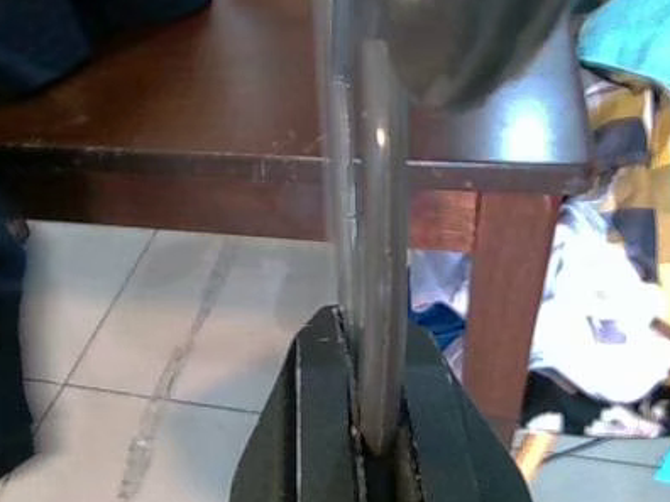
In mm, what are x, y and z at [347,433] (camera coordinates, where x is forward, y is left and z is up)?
(75, -1, -20)

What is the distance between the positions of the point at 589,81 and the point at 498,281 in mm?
252

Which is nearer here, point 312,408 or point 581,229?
point 312,408

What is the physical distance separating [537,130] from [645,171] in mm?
175

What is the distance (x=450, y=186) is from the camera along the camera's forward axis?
39.6 cm

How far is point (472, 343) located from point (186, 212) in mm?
216

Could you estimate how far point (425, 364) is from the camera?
84 mm

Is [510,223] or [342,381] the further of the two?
[510,223]

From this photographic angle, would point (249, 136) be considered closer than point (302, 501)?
No

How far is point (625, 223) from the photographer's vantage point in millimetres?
526

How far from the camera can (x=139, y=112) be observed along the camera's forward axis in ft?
1.43

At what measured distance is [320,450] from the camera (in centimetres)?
7.3

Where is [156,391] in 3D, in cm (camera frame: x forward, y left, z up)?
(126.3, 33.1, -25.9)

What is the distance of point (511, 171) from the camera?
38.0cm

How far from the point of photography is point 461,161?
1.265ft

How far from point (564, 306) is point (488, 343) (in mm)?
108

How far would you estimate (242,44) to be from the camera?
491 millimetres
